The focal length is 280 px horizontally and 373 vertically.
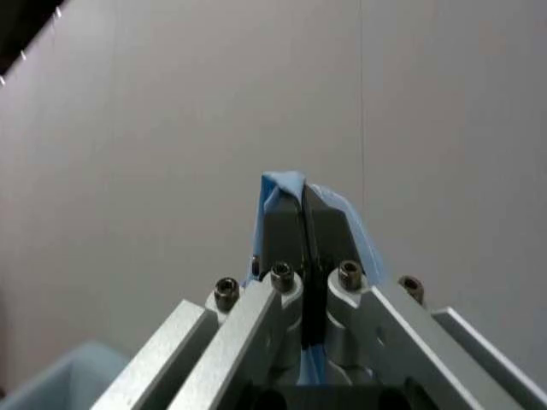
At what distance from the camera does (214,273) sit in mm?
830

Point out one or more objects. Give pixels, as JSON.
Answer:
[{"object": "blue shirt", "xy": [282, 184]}]

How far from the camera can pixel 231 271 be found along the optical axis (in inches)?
30.94

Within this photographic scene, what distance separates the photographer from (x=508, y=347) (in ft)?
1.44

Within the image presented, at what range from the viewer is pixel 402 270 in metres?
0.53
